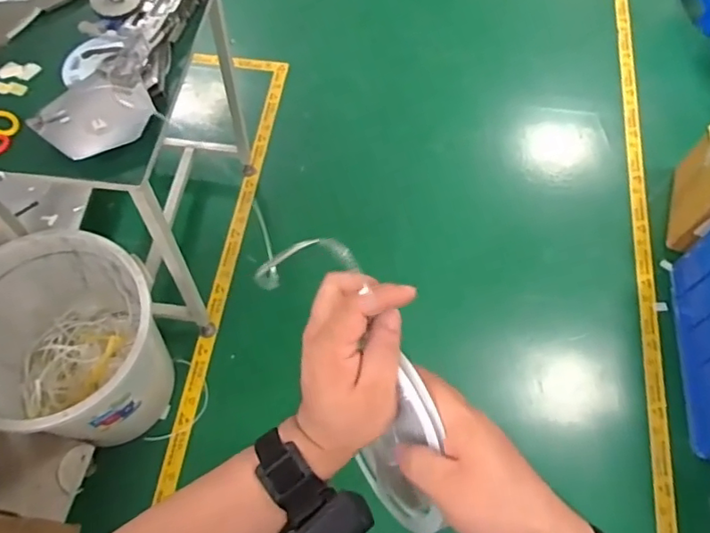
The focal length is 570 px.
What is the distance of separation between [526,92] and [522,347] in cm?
100.7

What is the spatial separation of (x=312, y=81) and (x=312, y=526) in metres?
1.814

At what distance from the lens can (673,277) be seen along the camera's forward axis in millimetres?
1842

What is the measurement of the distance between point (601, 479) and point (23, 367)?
1.586 m

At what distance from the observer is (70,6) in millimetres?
1172

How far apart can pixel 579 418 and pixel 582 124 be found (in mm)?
1143

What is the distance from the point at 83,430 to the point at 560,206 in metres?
1.626

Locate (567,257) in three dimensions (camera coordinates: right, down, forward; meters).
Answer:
(0.693, -0.031, 1.899)

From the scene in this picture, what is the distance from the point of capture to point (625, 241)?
75.53 inches

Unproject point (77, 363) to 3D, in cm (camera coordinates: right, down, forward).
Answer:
(-73.1, 25.4, 146.4)

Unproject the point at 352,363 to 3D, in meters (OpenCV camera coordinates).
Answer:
(-0.002, 0.068, 0.401)

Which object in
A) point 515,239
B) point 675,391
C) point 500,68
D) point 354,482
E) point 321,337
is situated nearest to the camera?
point 321,337

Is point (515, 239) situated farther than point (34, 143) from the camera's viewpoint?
Yes

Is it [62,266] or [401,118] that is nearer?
[62,266]

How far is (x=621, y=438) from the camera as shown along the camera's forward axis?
163.7 centimetres

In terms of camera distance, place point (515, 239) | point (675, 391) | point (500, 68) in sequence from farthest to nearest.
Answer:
point (500, 68)
point (515, 239)
point (675, 391)

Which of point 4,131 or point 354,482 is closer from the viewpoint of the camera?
point 354,482

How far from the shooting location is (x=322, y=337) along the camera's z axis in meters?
0.406

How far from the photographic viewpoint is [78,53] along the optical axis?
1.091 metres

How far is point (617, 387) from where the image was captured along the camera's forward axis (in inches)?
66.89

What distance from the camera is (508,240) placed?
1.938m

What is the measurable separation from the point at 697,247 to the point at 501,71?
926 millimetres

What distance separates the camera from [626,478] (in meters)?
1.590
